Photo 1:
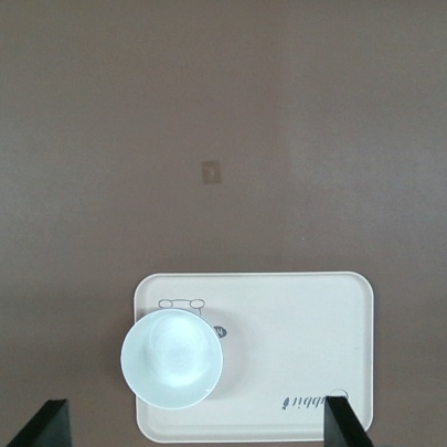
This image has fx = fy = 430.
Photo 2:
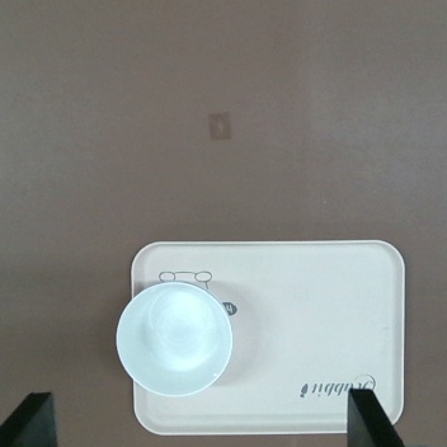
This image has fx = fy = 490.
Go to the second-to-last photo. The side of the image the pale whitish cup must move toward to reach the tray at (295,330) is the right.
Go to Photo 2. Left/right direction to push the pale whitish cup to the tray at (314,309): right.
